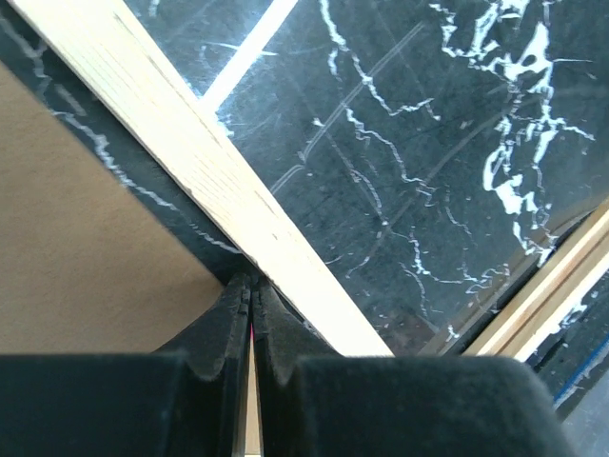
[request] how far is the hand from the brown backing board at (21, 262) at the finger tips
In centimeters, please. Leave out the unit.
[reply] 7.3
